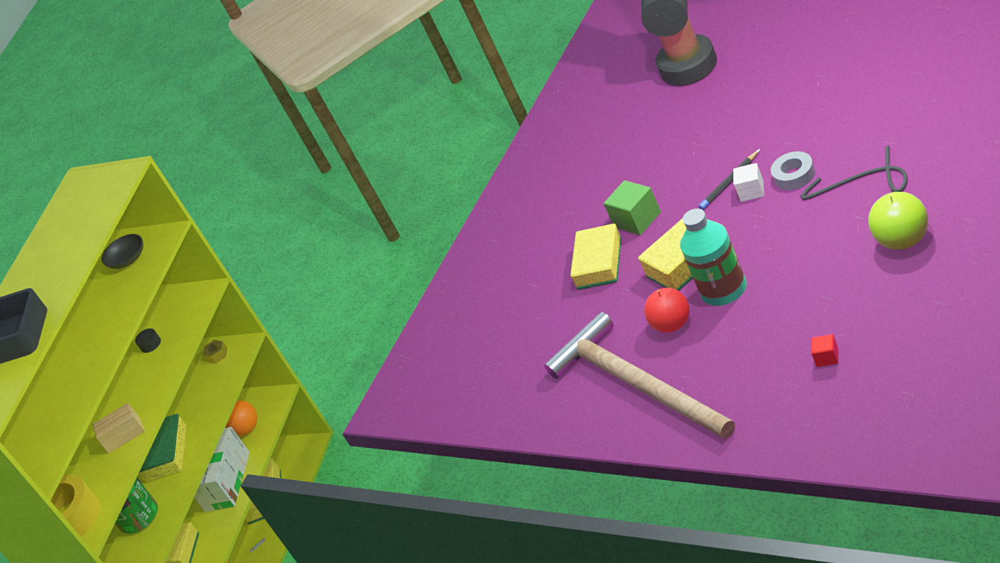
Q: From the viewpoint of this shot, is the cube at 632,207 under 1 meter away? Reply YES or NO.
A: NO
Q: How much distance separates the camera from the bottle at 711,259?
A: 2.33 meters
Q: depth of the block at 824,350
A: 2.22 meters
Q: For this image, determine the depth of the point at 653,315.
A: 2.36 meters
